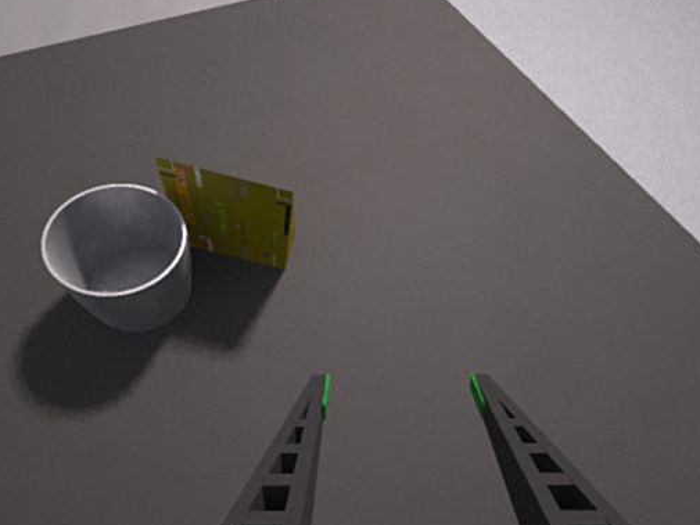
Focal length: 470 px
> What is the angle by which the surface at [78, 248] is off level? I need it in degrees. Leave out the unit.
85
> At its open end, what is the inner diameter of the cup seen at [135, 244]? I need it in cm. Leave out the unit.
7
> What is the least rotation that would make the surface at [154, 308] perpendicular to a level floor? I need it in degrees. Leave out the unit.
4
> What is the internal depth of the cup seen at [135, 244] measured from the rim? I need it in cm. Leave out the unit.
6
